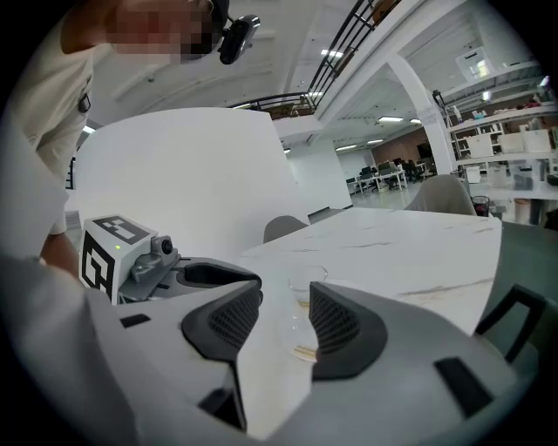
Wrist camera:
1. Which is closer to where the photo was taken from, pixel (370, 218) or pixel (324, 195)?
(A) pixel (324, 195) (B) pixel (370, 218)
B
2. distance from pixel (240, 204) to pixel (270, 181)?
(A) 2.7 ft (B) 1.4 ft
B
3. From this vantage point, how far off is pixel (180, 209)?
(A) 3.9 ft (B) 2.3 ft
A
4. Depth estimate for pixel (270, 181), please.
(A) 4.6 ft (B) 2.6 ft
A
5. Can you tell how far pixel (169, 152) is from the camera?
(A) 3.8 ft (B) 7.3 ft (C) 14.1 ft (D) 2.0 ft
A
